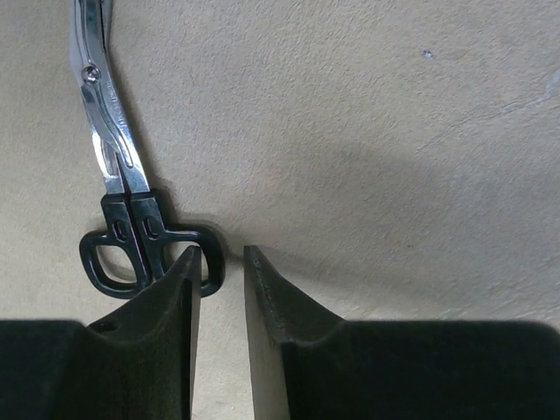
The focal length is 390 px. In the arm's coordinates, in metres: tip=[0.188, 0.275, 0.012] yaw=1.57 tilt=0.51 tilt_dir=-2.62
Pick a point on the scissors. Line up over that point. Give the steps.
Scissors: pixel (139, 233)
Going straight down, the gripper lands at: (222, 251)
Error right in the picture: about -0.032 m
Error up in the picture: about 0.007 m
Picture right, in the arm's axes = (cos(yaw), sin(yaw)) = (cos(1.57), sin(1.57)) = (0.001, 1.000)
Picture up, in the arm's axes = (-sin(yaw), cos(yaw)) = (-1.000, 0.001)
Move = error right * picture right + error up * picture up = -0.032 * (0.001, 1.000) + 0.007 * (-1.000, 0.001) = (-0.007, -0.032) m
New position = tip + move = (0.188, 0.275) + (-0.007, -0.032) = (0.181, 0.243) m
Distance to move = sqrt((-0.007)^2 + (-0.032)^2) = 0.033 m
Lined up before moving (within 0.02 m)? 0.033 >= 0.02, so no
